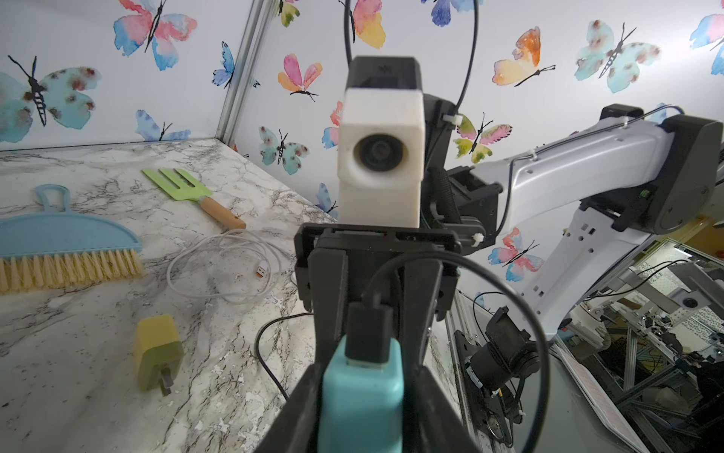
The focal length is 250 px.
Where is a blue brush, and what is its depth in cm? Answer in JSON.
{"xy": [67, 243], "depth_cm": 27.4}
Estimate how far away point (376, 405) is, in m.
0.07
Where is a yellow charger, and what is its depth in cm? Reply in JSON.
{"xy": [156, 348], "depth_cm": 21.7}
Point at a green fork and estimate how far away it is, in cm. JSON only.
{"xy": [184, 188], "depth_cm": 44.8}
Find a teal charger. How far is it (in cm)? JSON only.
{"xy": [362, 396], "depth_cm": 7.0}
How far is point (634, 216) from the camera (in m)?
0.29
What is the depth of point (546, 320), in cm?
36.8
